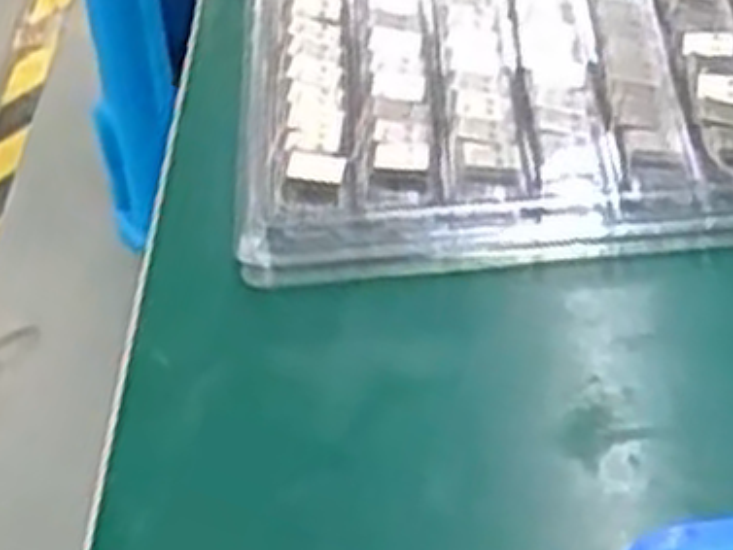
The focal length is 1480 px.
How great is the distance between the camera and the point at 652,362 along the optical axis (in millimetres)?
440

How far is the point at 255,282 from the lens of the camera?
0.482m

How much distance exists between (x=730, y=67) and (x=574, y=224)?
0.093 m

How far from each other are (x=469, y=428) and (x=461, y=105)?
0.431 feet

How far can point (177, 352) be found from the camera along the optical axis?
1.536ft

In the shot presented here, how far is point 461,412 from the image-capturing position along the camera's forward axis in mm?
437

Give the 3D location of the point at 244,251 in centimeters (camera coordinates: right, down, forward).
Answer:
(-3.8, -0.7, 48.0)

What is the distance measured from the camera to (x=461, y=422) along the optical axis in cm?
43.4

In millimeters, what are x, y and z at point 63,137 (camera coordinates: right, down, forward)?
(-333, -155, 1729)

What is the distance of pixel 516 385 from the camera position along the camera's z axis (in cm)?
44.1

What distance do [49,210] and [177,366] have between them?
1366 millimetres

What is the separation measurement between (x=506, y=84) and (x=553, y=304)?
0.292 ft

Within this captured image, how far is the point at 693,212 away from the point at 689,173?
0.016m

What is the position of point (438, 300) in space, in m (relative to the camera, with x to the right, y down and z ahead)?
(0.023, 0.008, 0.472)

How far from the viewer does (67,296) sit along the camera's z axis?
1834 millimetres

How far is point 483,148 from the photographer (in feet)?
1.621

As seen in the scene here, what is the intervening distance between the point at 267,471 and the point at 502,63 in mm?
178

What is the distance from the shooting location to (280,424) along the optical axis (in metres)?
0.440
